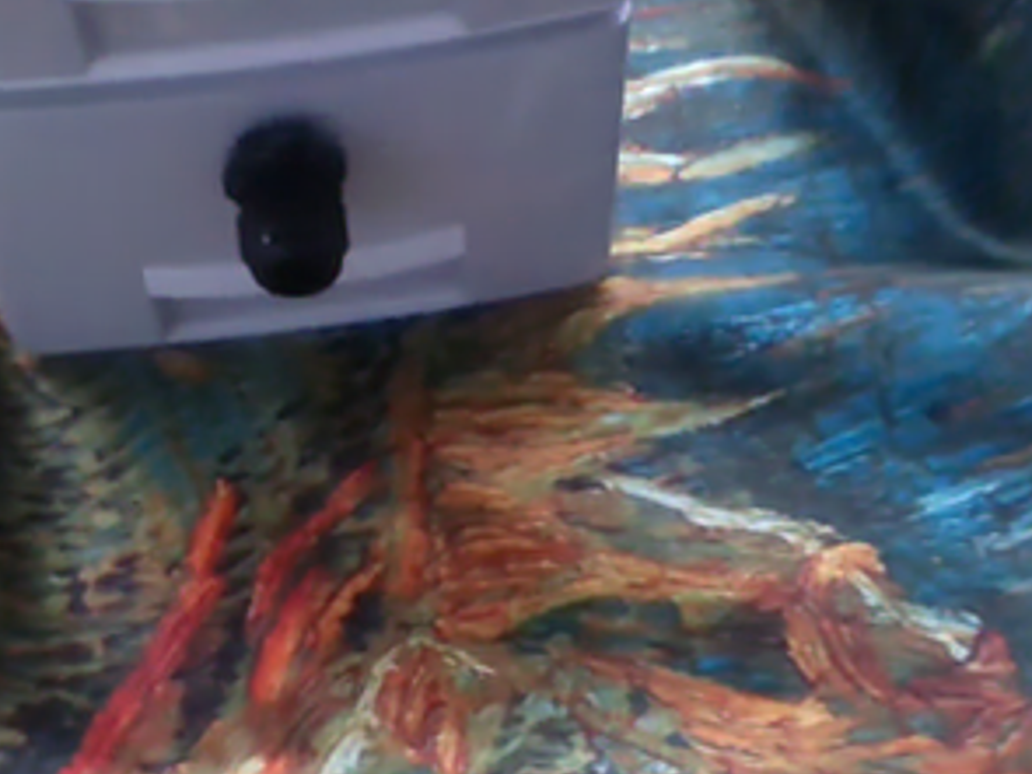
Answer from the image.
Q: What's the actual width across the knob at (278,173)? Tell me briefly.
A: About 0.9 inches, judging by the image.
